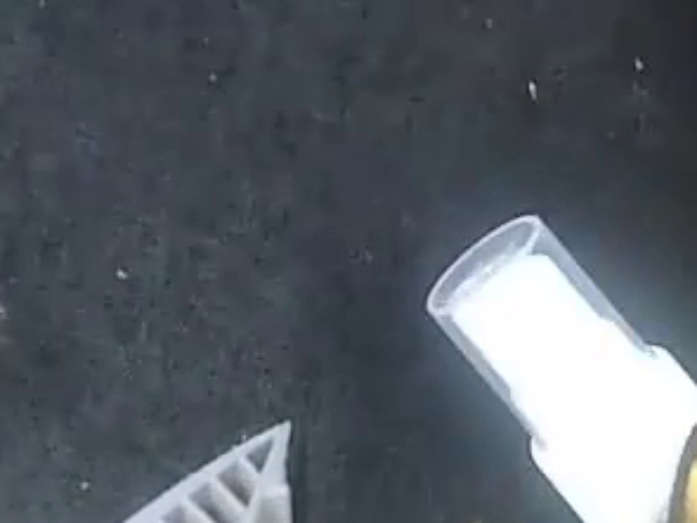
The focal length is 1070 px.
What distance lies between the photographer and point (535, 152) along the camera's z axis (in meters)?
0.138

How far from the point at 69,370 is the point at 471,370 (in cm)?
5.3

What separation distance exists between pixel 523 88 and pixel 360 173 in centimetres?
2.3

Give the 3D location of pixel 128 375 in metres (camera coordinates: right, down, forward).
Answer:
(-0.029, 0.015, 0.142)

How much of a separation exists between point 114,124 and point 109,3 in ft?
0.047

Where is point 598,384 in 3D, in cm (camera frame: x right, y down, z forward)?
(3.0, 1.5, 12.6)

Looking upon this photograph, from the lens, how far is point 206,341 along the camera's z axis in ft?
0.463

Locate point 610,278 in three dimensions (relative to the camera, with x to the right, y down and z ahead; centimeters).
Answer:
(3.5, 0.2, 14.1)

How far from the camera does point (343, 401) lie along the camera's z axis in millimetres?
144

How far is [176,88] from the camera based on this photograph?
135mm

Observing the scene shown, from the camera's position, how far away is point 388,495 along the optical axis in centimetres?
14.7

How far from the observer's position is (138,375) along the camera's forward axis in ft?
0.466

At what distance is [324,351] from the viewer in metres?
0.142

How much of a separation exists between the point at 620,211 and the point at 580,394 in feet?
0.090

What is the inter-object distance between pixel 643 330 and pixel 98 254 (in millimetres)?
72

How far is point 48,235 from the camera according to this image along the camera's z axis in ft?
0.454

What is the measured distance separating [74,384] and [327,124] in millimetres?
47

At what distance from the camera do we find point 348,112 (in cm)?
13.6
